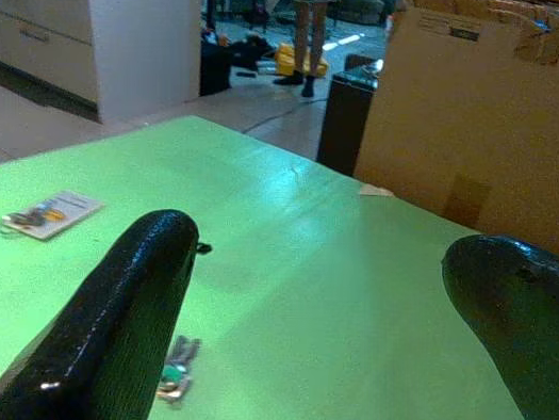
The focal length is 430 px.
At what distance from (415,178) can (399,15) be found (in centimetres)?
20.9

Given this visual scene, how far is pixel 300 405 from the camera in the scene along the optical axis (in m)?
0.292

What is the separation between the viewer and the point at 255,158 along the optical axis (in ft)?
2.032

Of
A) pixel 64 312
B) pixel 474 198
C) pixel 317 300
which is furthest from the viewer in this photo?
pixel 474 198

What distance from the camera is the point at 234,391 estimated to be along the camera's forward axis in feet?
0.960

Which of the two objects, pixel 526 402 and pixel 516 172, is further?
pixel 516 172

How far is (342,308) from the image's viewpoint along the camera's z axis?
0.380m

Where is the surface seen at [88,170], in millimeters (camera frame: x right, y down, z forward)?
(-228, -48, 525)

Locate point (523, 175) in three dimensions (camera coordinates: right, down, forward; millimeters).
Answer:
(293, -42, 511)

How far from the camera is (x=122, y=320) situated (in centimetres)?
6.5

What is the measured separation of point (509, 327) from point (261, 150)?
577 mm

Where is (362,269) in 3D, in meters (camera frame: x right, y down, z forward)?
(0.084, 0.060, 0.435)

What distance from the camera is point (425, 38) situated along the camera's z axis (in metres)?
0.519

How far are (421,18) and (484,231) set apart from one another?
28.1 cm

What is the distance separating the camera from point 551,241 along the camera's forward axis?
0.520 meters

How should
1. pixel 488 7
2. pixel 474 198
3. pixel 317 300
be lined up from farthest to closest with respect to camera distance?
pixel 474 198, pixel 488 7, pixel 317 300

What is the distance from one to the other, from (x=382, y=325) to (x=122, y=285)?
33.2cm

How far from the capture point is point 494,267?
85mm

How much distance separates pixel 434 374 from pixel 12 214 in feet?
1.326

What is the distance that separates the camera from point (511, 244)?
0.085 meters

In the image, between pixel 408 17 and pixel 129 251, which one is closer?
pixel 129 251

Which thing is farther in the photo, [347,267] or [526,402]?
[347,267]

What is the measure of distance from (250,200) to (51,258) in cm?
22.0
